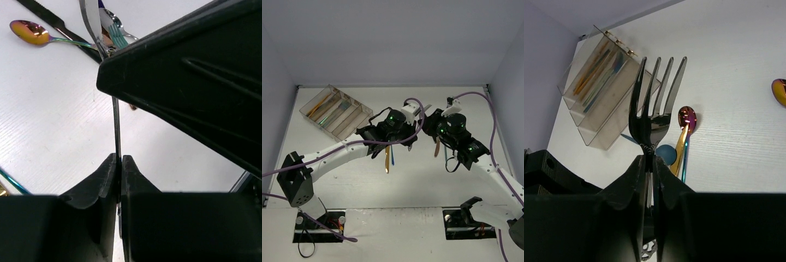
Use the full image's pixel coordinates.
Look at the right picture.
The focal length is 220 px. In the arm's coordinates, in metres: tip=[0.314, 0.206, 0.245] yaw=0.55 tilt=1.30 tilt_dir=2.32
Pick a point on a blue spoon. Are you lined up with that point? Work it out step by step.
Blue spoon: pixel (666, 153)
Going straight down, the gripper lands at: (648, 160)
Error right in the image ≈ -0.130 m (measured in the arm's xy plane; from this camera angle, the point appears right of the landing spot)
Error up in the image ≈ 0.076 m
Image right, in the arm's axes = (cos(yaw), sin(yaw)) = (cos(0.55), sin(0.55)) = (0.853, 0.523)
Image up, in the arm's axes = (-sin(yaw), cos(yaw)) = (-0.523, 0.853)
Move = error right * image right + error up * image up = -0.130 * (0.853, 0.523) + 0.076 * (-0.523, 0.853) = (-0.151, -0.003) m
Goal = tip + move = (0.314, 0.206) + (-0.151, -0.003) = (0.163, 0.203) m
Distance to move = sqrt((-0.151)^2 + (-0.003)^2) = 0.151 m
Lined up (within 0.02 m)? 0.151 >= 0.02, so no
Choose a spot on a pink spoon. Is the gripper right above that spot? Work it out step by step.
Pink spoon: pixel (687, 119)
Going straight down, the gripper lands at: (648, 160)
Error right in the image ≈ -0.076 m (measured in the arm's xy plane; from this camera angle, the point appears right of the landing spot)
Error up in the image ≈ 0.131 m
Image right, in the arm's axes = (cos(yaw), sin(yaw)) = (cos(0.55), sin(0.55)) = (0.853, 0.523)
Image up, in the arm's axes = (-sin(yaw), cos(yaw)) = (-0.523, 0.853)
Move = error right * image right + error up * image up = -0.076 * (0.853, 0.523) + 0.131 * (-0.523, 0.853) = (-0.133, 0.072) m
Goal = tip + move = (0.314, 0.206) + (-0.133, 0.072) = (0.181, 0.278) m
Distance to move = sqrt((-0.133)^2 + 0.072^2) = 0.151 m
Lined up (within 0.02 m)? 0.151 >= 0.02, so no
